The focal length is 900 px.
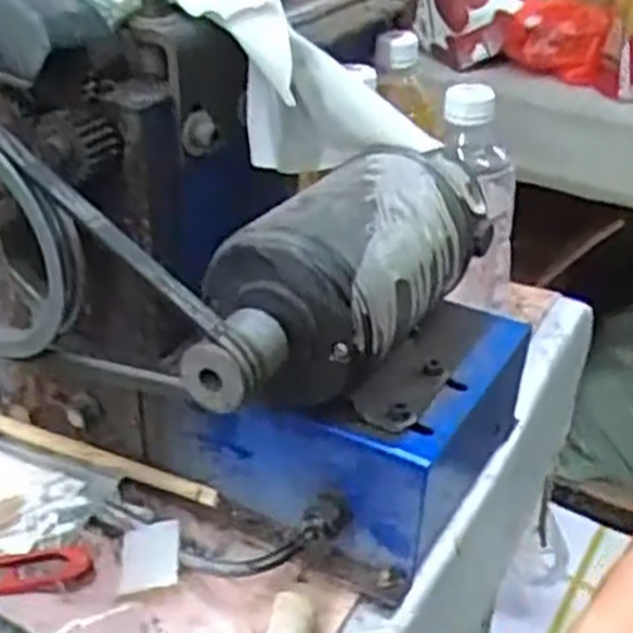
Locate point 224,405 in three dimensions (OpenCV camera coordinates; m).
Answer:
(-0.038, 0.037, 0.376)

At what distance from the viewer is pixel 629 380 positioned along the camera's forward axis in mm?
1406

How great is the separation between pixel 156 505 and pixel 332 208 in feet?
0.664

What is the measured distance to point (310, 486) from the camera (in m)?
0.456

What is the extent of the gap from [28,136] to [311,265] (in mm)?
136

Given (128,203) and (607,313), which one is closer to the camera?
(128,203)

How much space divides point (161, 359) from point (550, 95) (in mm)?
810

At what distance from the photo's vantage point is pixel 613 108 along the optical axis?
1119 mm

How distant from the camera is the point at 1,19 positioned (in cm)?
37.9

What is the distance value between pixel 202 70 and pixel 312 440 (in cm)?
18.2

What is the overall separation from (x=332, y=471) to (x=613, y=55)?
0.858 meters

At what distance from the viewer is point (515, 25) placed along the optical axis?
44.90 inches

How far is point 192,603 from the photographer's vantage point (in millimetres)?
435

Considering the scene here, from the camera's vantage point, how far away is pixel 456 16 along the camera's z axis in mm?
1137

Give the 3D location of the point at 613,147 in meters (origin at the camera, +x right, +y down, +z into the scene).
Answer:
(0.362, -0.205, 1.112)

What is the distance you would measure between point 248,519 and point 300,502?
0.123 feet

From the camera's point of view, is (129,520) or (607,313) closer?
(129,520)

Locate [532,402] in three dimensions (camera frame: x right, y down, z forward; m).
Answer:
(0.155, 0.063, 0.648)

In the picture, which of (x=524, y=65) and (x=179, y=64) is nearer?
(x=179, y=64)

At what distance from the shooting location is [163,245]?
0.440 meters

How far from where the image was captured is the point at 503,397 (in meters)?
0.509

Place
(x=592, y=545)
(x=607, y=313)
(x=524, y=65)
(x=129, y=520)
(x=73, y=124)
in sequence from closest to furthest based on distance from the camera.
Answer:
(x=73, y=124)
(x=129, y=520)
(x=524, y=65)
(x=592, y=545)
(x=607, y=313)

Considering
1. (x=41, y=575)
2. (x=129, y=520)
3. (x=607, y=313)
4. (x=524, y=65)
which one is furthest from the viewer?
(x=607, y=313)
